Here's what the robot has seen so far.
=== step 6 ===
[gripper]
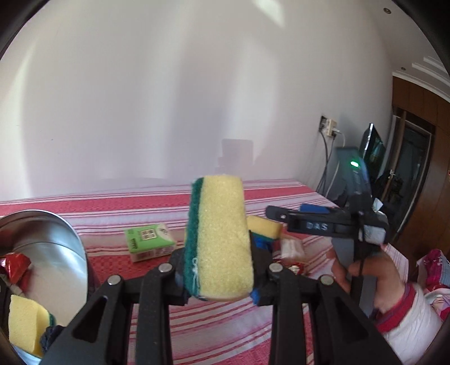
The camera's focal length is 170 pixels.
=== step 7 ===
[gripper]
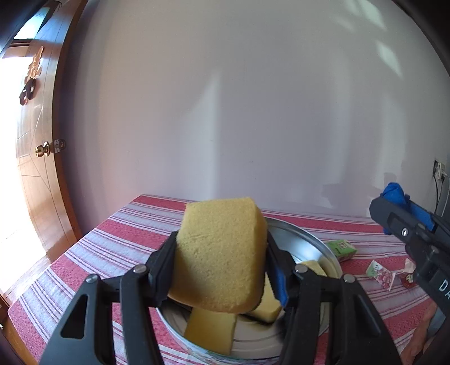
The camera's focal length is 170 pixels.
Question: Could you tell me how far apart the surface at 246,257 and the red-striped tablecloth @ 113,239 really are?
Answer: 15.2 inches

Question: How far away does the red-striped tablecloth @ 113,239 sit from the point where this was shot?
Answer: 13.7 inches

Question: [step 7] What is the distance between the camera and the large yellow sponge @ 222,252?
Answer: 3.7 inches

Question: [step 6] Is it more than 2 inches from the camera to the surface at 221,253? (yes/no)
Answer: yes

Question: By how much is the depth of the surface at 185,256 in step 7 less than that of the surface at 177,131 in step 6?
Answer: 12.7 inches

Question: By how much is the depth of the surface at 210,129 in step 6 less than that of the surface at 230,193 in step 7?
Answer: 3.1 inches

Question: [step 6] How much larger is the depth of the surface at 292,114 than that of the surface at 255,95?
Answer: 4.1 inches

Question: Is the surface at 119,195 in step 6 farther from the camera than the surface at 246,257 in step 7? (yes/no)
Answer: yes

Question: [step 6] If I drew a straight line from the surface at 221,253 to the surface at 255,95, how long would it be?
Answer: 20.1 inches

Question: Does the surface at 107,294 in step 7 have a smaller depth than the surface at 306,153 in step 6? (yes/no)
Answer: yes

